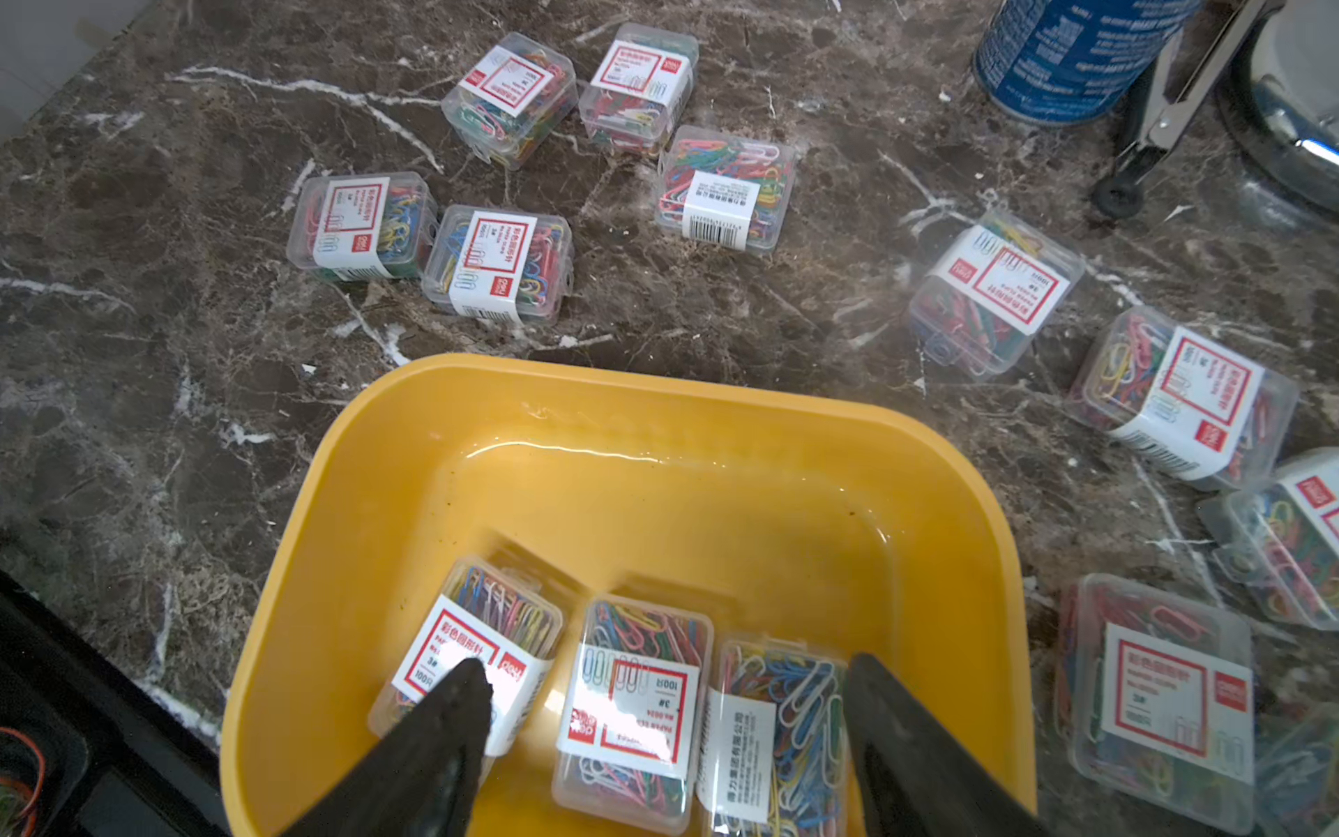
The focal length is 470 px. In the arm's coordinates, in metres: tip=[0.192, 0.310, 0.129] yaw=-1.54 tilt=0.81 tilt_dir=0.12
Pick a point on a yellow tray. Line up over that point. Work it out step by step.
Yellow tray: at (802, 518)
Where the gripper would land: (690, 642)
Gap right in the image ≈ 0.051 m
Gap up in the image ≈ 0.048 m
Image right, in the arm's axes = (cos(yaw), sin(yaw)) = (cos(-1.54), sin(-1.54)) = (0.031, -1.000)
Image up, in the arm's axes = (-sin(yaw), cos(yaw)) = (1.000, 0.031)
Move = gap right × image right + gap up × image up = 0.051 × (0.031, -1.000) + 0.048 × (1.000, 0.031) = (0.050, -0.050) m
Goal = tip + move = (0.192, 0.310) + (0.050, -0.050) = (0.242, 0.260) m
Length of the move = √(0.050² + (-0.050)²) = 0.071 m
Lined up already (within 0.02 m)? 0.071 ≥ 0.02, so no
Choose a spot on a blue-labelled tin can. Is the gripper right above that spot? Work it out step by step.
Blue-labelled tin can: at (1062, 54)
Where the gripper would land: (690, 642)
Gap right in the image ≈ 0.194 m
Gap up in the image ≈ 0.265 m
Image right, in the arm's axes = (cos(yaw), sin(yaw)) = (cos(-1.54), sin(-1.54)) = (0.031, -1.000)
Image up, in the arm's axes = (-sin(yaw), cos(yaw)) = (1.000, 0.031)
Move = gap right × image right + gap up × image up = 0.194 × (0.031, -1.000) + 0.265 × (1.000, 0.031) = (0.271, -0.186) m
Goal = tip + move = (0.192, 0.310) + (0.271, -0.186) = (0.463, 0.124) m
Length of the move = √(0.271² + (-0.186)²) = 0.329 m
Lined up (within 0.02 m)? 0.329 ≥ 0.02, so no
